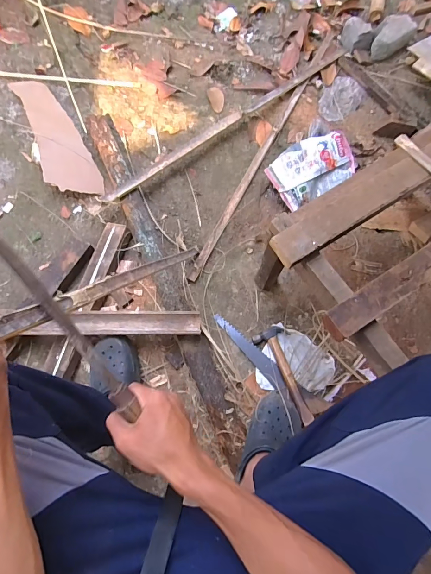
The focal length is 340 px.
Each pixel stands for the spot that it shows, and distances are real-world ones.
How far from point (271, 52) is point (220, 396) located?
115.6 cm

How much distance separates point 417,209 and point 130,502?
102.0cm

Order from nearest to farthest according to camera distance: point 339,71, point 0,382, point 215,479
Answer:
1. point 0,382
2. point 215,479
3. point 339,71

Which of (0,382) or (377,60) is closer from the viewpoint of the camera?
(0,382)

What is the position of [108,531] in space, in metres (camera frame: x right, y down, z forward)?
(-0.123, 0.279, 0.377)

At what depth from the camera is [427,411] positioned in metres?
0.403

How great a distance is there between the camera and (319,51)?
1.178 meters

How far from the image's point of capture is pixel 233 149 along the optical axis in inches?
42.16

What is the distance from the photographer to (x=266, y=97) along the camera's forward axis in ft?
3.605

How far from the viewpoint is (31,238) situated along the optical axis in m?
0.956

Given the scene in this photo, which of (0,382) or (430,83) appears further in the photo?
(430,83)

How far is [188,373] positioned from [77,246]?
456mm

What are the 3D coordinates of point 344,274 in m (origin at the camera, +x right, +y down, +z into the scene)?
(0.362, -0.036, 0.953)

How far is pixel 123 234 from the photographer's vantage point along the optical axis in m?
0.919

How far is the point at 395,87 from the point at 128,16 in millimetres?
978

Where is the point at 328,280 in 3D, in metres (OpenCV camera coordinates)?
(0.211, -0.013, 0.634)

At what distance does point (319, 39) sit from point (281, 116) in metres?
0.368

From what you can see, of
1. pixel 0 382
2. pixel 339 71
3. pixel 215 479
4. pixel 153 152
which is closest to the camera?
pixel 0 382

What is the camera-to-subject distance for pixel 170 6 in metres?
1.259

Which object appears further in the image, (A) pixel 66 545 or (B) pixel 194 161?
(B) pixel 194 161

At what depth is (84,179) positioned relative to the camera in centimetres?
99.7

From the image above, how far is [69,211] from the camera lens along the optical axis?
984mm

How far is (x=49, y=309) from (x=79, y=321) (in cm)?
48.8
